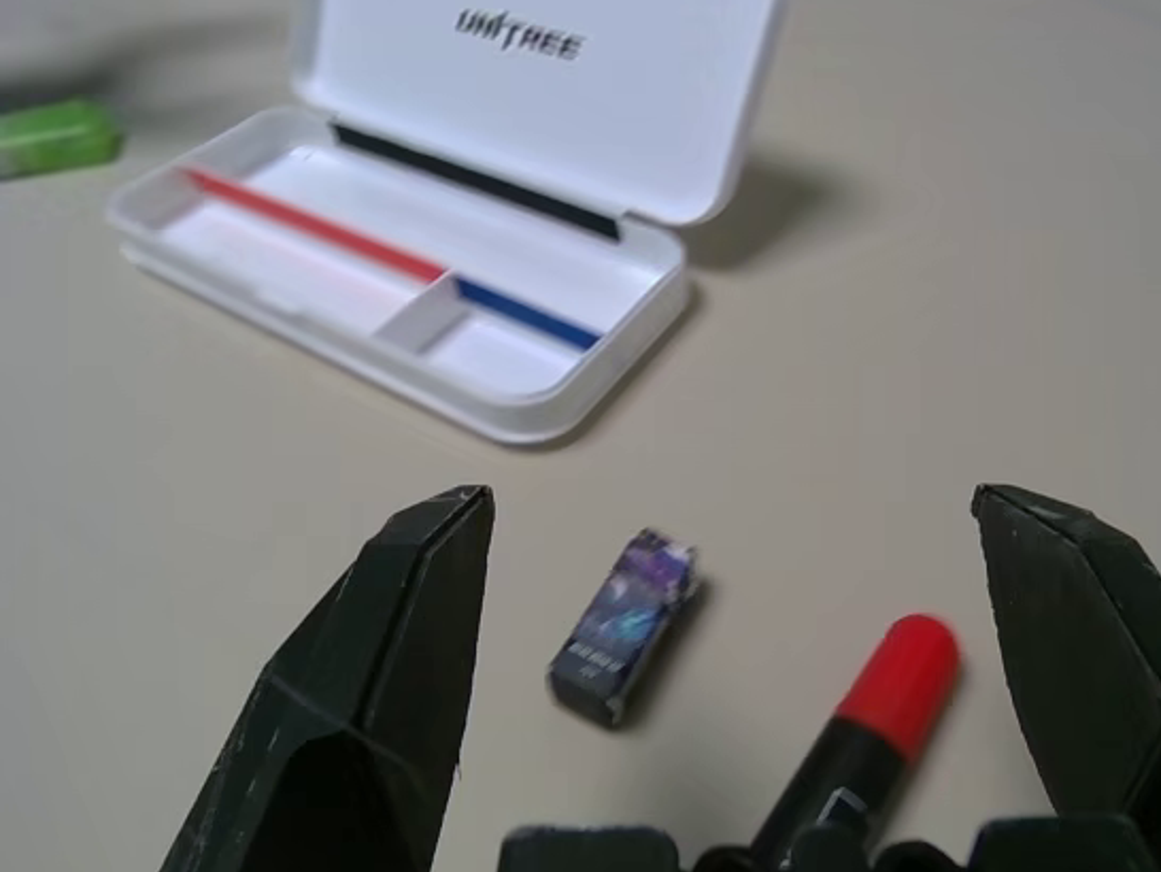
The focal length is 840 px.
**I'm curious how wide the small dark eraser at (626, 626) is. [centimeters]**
I'd put it at 1.6 centimeters.

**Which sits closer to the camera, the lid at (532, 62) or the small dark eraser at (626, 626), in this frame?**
The small dark eraser is closest.

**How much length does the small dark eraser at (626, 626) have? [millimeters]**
41 millimeters.

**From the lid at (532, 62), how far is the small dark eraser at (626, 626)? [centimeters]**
It comes to 19.7 centimeters.

